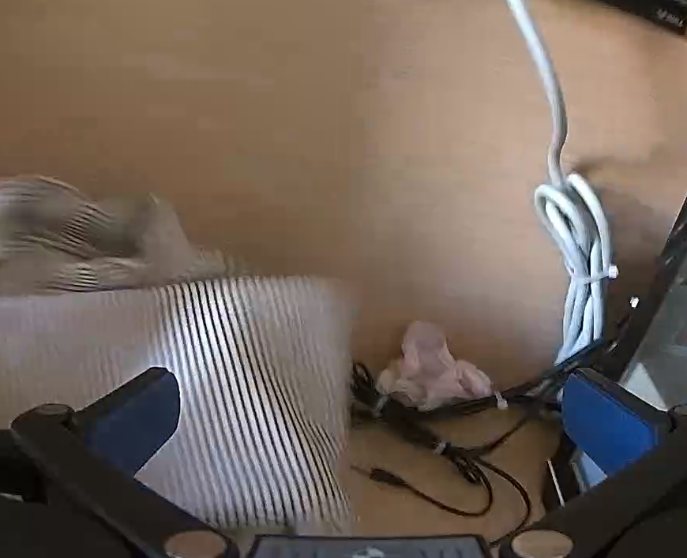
Operator: striped garment visible? Answer yes or no.
Robot: yes
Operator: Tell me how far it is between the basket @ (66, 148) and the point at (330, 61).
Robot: not in the image
